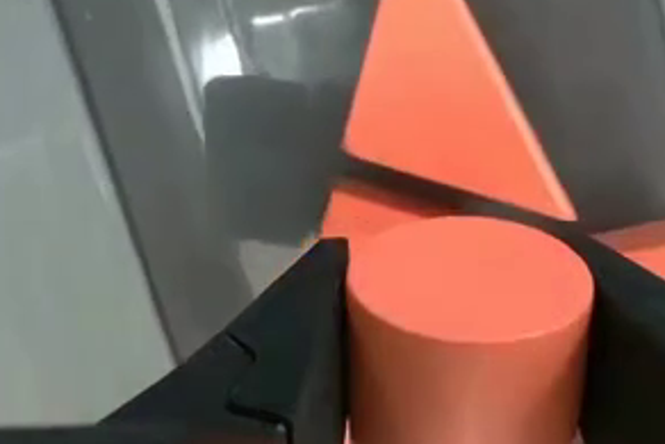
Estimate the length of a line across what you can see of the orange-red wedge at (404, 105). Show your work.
True size ~ 2.8 cm
Edge pixels: (344, 138), (495, 58)
Apparent size = sqrt((495 - 344)**2 + (138 - 58)**2) = 171 px
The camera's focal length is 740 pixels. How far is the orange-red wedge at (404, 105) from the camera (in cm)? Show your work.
Distance from the camera = focal length * true size / apparent size = 740 * 2.8 / 171 = 12.1 cm
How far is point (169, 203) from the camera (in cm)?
16.3
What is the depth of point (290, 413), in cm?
6.3
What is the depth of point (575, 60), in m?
0.155
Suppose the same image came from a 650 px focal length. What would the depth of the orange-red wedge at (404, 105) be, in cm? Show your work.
Distance from the camera = focal length * true size / apparent size = 650 * 2.8 / 171 = 10.6 cm
